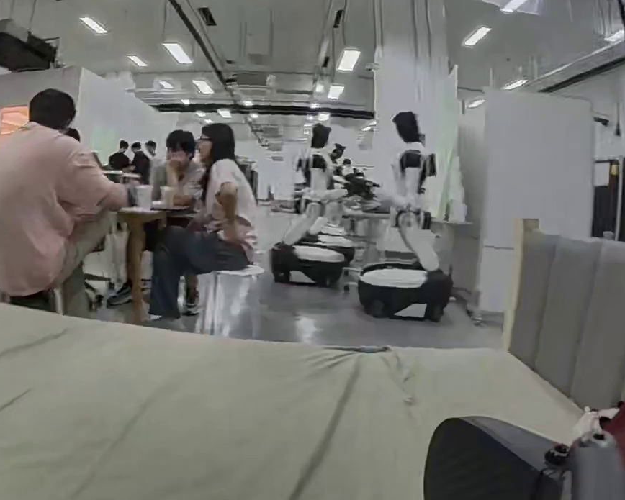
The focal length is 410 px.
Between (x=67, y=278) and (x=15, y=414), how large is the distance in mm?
1113

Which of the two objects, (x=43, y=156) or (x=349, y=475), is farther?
(x=43, y=156)

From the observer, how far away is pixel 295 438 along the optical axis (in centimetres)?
64.2

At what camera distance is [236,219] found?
202.0cm

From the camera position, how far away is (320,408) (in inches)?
29.66

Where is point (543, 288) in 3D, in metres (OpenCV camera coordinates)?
(0.601, 0.105, 0.969)

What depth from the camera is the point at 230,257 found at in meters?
2.086

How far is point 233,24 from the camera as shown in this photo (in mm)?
7863

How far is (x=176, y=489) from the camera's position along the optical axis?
0.468 metres

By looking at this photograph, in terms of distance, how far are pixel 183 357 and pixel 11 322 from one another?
50.0 cm

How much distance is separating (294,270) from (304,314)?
0.873 m

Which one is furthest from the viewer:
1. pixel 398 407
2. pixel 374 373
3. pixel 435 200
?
pixel 435 200

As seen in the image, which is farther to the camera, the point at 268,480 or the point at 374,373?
the point at 374,373

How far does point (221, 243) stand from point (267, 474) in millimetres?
1622

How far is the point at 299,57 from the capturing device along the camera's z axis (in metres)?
8.430

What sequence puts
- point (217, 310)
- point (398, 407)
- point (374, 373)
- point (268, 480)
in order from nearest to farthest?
point (268, 480), point (398, 407), point (374, 373), point (217, 310)

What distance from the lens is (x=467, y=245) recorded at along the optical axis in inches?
132.62

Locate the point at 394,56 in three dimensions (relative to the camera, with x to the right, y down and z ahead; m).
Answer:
(1.336, -2.791, 5.645)

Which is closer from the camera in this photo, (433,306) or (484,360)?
(484,360)

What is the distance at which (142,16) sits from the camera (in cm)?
662.2

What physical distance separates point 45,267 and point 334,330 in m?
1.846

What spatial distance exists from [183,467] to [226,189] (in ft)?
5.185

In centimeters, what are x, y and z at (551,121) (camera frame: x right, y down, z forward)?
(192.1, -92.1, 282.1)
